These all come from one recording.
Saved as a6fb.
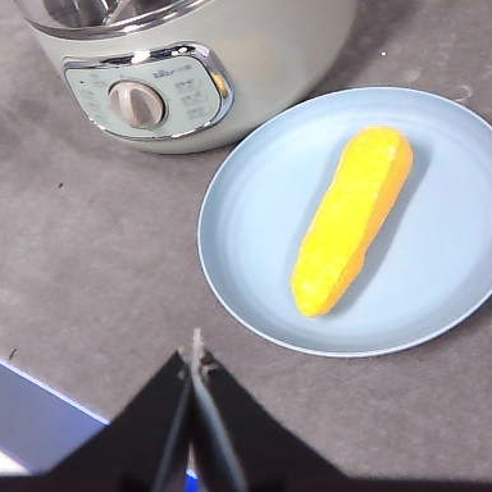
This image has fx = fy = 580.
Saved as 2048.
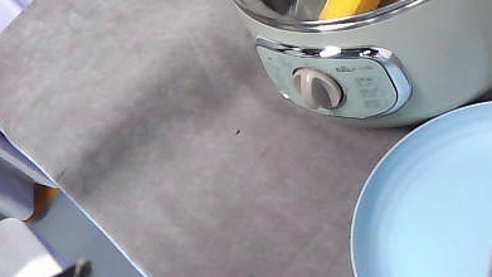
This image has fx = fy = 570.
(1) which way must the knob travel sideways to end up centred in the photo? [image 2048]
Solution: Left.
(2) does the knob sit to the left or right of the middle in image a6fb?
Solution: Left.
